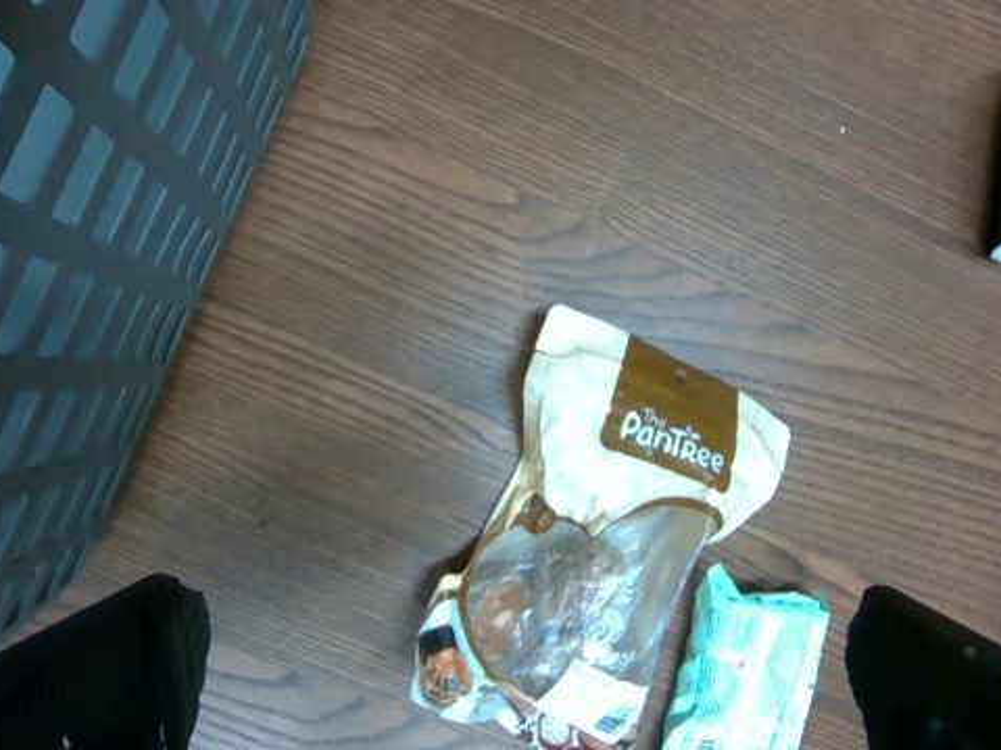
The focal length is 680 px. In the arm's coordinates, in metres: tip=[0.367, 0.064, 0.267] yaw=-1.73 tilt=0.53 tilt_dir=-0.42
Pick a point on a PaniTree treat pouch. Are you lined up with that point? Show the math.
PaniTree treat pouch: at (651, 461)
Spot straight below the gripper: (444, 465)
Error right in the picture: about 0.098 m
Error up in the picture: about 0.006 m
Picture right, in the arm's axes = (cos(yaw), sin(yaw)) = (cos(-1.73), sin(-1.73)) = (-0.159, -0.987)
Picture up, in the arm's axes = (-sin(yaw), cos(yaw)) = (0.987, -0.159)
Move = error right * picture right + error up * picture up = 0.098 * (-0.159, -0.987) + 0.006 * (0.987, -0.159) = (-0.010, -0.098) m
New position = tip + move = (0.367, 0.064) + (-0.010, -0.098) = (0.357, -0.034) m
Length of the move = sqrt((-0.010)^2 + (-0.098)^2) = 0.099 m
Lined up (within 0.02 m)? 0.099 >= 0.02, so no
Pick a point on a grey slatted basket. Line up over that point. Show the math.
Grey slatted basket: at (63, 117)
Spot straight below the gripper: (444, 465)
Error right in the picture: about -0.102 m
Error up in the picture: about 0.099 m
Picture right, in the arm's axes = (cos(yaw), sin(yaw)) = (cos(-1.73), sin(-1.73)) = (-0.159, -0.987)
Picture up, in the arm's axes = (-sin(yaw), cos(yaw)) = (0.987, -0.159)
Move = error right * picture right + error up * picture up = -0.102 * (-0.159, -0.987) + 0.099 * (0.987, -0.159) = (0.114, 0.085) m
New position = tip + move = (0.367, 0.064) + (0.114, 0.085) = (0.481, 0.149) m
Length of the move = sqrt(0.114^2 + 0.085^2) = 0.142 m
Lined up already (within 0.02 m)? 0.142 >= 0.02, so no
